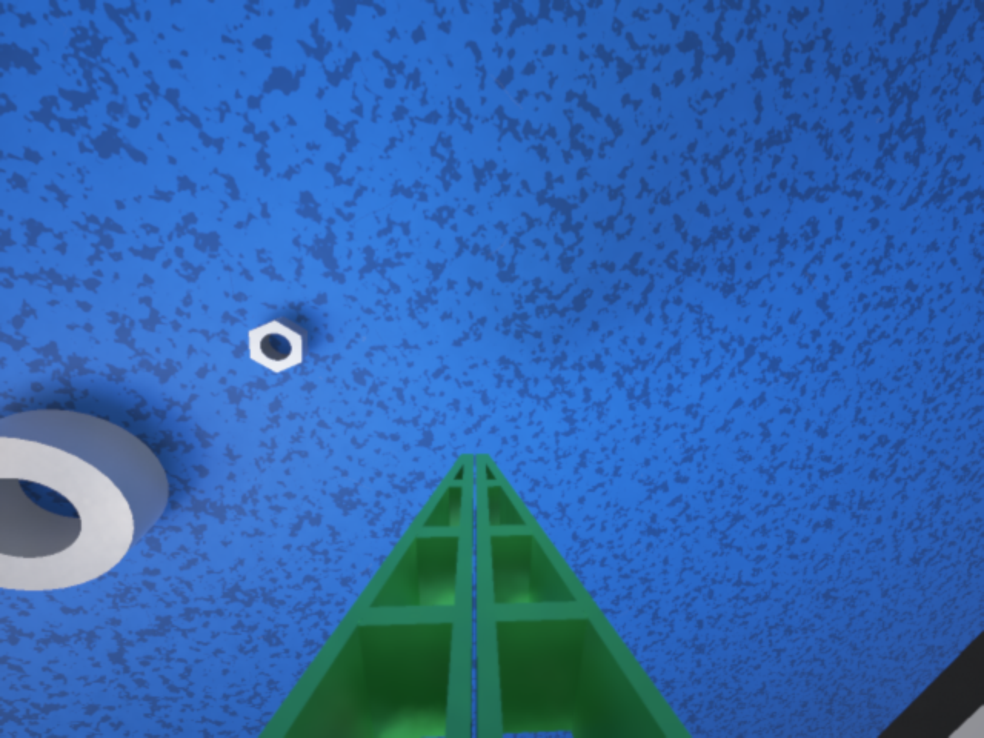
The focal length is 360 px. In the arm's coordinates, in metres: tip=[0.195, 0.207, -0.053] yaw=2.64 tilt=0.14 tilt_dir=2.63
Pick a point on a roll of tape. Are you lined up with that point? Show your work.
Roll of tape: pixel (91, 478)
Spot straight below the gripper: (460, 408)
Gap right in the picture ≈ -0.123 m
Gap up in the picture ≈ -0.008 m
Picture right, in the arm's axes = (cos(yaw), sin(yaw)) = (cos(2.64), sin(2.64)) = (-0.877, 0.481)
Picture up, in the arm's axes = (-sin(yaw), cos(yaw)) = (-0.481, -0.877)
Move = gap right * picture right + gap up * picture up = -0.123 * (-0.877, 0.481) + (-0.008) * (-0.481, -0.877) = (0.112, -0.052) m
Target = tip + move = (0.195, 0.207) + (0.112, -0.052) = (0.307, 0.155) m
Distance to move = sqrt(0.112^2 + (-0.052)^2) = 0.123 m
Lined up (within 0.02 m)? 0.123 >= 0.02, so no
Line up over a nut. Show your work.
Nut: pixel (271, 354)
Spot straight below the gripper: (460, 408)
Gap right in the picture ≈ -0.068 m
Gap up in the picture ≈ 0.028 m
Picture right, in the arm's axes = (cos(yaw), sin(yaw)) = (cos(2.64), sin(2.64)) = (-0.877, 0.481)
Picture up, in the arm's axes = (-sin(yaw), cos(yaw)) = (-0.481, -0.877)
Move = gap right * picture right + gap up * picture up = -0.068 * (-0.877, 0.481) + 0.028 * (-0.481, -0.877) = (0.046, -0.057) m
Target = tip + move = (0.195, 0.207) + (0.046, -0.057) = (0.241, 0.150) m
Distance to move = sqrt(0.046^2 + (-0.057)^2) = 0.073 m
Lined up already (within 0.02 m)? 0.073 >= 0.02, so no
